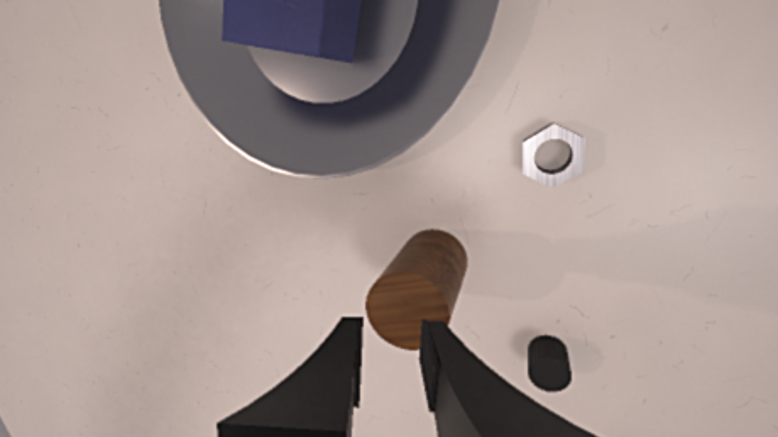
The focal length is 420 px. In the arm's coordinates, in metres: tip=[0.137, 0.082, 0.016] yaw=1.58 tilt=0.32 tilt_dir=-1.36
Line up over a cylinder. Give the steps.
Cylinder: pixel (416, 288)
Spot straight below the gripper: (411, 301)
Offset right in the image ≈ 0.002 m
Offset up in the image ≈ 0.006 m
Image right, in the arm's axes = (cos(yaw), sin(yaw)) = (cos(1.58), sin(1.58)) = (-0.009, 1.000)
Image up, in the arm's axes = (-sin(yaw), cos(yaw)) = (-1.000, -0.009)
Move = offset right × image right + offset up × image up = 0.002 × (-0.009, 1.000) + 0.006 × (-1.000, -0.009) = (-0.006, 0.002) m
New position = tip + move = (0.137, 0.082) + (-0.006, 0.002) = (0.131, 0.084) m
Length of the move = √((-0.006)² + 0.002²) = 0.006 m
Already lined up (within 0.02 m)? 0.006 < 0.02, so yes
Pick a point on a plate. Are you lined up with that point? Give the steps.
Plate: pixel (406, 2)
Spot straight below the gripper: (411, 301)
Offset right in the image ≈ -0.028 m
Offset up in the image ≈ 0.128 m
Image right, in the arm's axes = (cos(yaw), sin(yaw)) = (cos(1.58), sin(1.58)) = (-0.009, 1.000)
Image up, in the arm's axes = (-sin(yaw), cos(yaw)) = (-1.000, -0.009)
Move = offset right × image right + offset up × image up = -0.028 × (-0.009, 1.000) + 0.128 × (-1.000, -0.009) = (-0.128, -0.029) m
New position = tip + move = (0.137, 0.082) + (-0.128, -0.029) = (0.009, 0.053) m
Length of the move = √((-0.128)² + (-0.029)²) = 0.131 m
Lined up (within 0.02 m)? 0.131 ≥ 0.02, so no
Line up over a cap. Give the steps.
Cap: pixel (548, 363)
Spot straight below the gripper: (411, 301)
Offset right in the image ≈ 0.065 m
Offset up in the image ≈ -0.043 m
Image right, in the arm's axes = (cos(yaw), sin(yaw)) = (cos(1.58), sin(1.58)) = (-0.009, 1.000)
Image up, in the arm's axes = (-sin(yaw), cos(yaw)) = (-1.000, -0.009)
Move = offset right × image right + offset up × image up = 0.065 × (-0.009, 1.000) + (-0.043) × (-1.000, -0.009) = (0.042, 0.065) m
New position = tip + move = (0.137, 0.082) + (0.042, 0.065) = (0.179, 0.147) m
Length of the move = √(0.042² + 0.065²) = 0.077 m
Already lined up (within 0.02 m)? 0.077 ≥ 0.02, so no
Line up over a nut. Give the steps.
Nut: pixel (553, 173)
Spot straight below the gripper: (411, 301)
Offset right in the image ≈ 0.051 m
Offset up in the image ≈ 0.052 m
Image right, in the arm's axes = (cos(yaw), sin(yaw)) = (cos(1.58), sin(1.58)) = (-0.009, 1.000)
Image up, in the arm's axes = (-sin(yaw), cos(yaw)) = (-1.000, -0.009)
Move = offset right × image right + offset up × image up = 0.051 × (-0.009, 1.000) + 0.052 × (-1.000, -0.009) = (-0.052, 0.051) m
New position = tip + move = (0.137, 0.082) + (-0.052, 0.051) = (0.085, 0.133) m
Length of the move = √((-0.052)² + 0.051²) = 0.073 m
Already lined up (within 0.02 m)? 0.073 ≥ 0.02, so no
